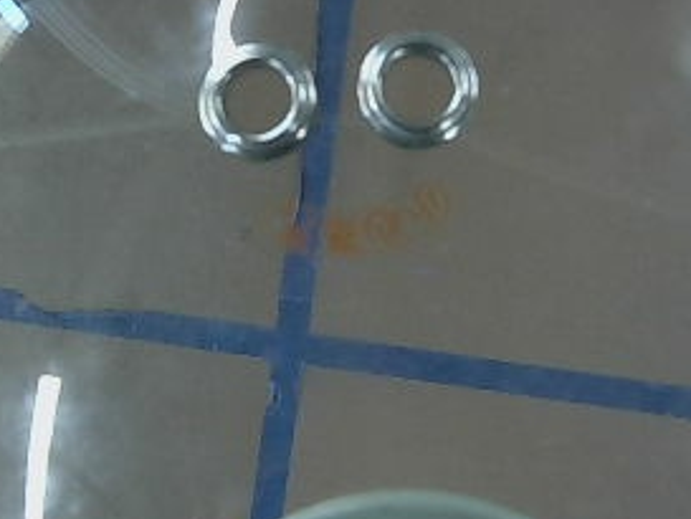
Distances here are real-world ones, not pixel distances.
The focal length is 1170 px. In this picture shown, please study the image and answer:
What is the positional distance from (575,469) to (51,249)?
0.168 metres

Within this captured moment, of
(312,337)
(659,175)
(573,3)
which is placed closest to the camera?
(573,3)

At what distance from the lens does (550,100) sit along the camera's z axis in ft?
1.023

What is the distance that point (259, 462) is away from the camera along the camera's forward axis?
0.354m

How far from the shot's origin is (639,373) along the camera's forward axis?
0.352 meters

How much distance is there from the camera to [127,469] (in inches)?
13.24

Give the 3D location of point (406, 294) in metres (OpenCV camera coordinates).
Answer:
(0.018, 0.010, 0.340)

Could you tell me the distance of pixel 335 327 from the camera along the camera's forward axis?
343 millimetres

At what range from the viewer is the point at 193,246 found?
325 mm

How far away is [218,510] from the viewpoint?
1.146 feet

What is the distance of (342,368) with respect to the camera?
1.150ft

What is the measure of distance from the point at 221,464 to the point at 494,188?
115 mm

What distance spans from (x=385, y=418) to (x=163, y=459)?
6.8 centimetres

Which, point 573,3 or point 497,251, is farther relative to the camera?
point 497,251

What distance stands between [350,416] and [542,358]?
60 millimetres

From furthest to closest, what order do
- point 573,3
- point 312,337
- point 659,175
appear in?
point 312,337 → point 659,175 → point 573,3

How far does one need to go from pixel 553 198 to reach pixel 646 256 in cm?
3.3

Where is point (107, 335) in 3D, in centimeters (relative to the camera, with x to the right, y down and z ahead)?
(-6.7, 2.1, 33.0)

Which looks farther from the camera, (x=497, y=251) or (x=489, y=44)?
(x=497, y=251)

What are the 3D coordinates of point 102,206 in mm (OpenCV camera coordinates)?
(-64, -14, 307)

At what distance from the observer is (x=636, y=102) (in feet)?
1.012

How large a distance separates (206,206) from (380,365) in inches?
2.91

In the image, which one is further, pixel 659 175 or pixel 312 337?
pixel 312 337
